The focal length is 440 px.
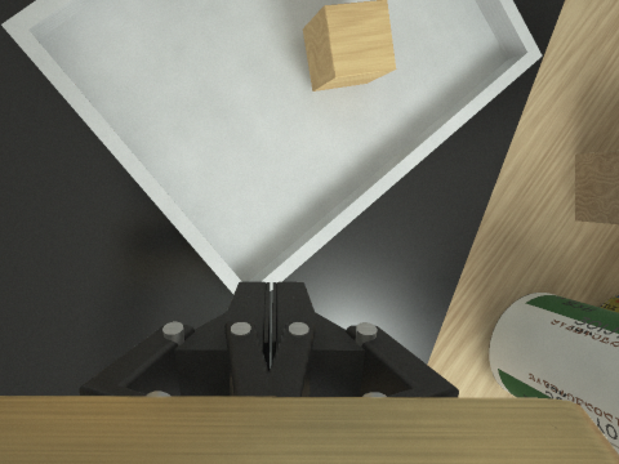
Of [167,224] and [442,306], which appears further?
[442,306]

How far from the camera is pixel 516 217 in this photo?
30.2 centimetres

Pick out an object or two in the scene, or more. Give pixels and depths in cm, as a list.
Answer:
- cube (348, 44): 21.3 cm
- tray (262, 112): 23.6 cm
- can (599, 371): 23.3 cm

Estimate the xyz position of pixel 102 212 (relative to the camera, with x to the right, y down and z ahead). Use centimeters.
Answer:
(-10.6, -1.0, 21.7)

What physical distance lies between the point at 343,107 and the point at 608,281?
238 mm

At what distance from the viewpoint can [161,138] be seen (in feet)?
0.721

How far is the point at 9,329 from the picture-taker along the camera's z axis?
208 mm

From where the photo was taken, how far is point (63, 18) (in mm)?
197

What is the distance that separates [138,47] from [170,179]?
0.067m

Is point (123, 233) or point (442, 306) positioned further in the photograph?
point (442, 306)

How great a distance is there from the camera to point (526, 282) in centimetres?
31.1

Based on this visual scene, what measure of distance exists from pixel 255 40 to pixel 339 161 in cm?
8.0

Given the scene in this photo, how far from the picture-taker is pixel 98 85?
0.681 feet

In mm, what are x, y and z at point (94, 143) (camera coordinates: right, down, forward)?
(-108, -45, 212)

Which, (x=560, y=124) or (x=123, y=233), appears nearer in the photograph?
(x=123, y=233)

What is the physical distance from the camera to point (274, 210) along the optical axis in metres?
0.243

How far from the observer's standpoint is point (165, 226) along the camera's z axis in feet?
0.748

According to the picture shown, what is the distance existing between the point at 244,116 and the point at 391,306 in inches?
5.72
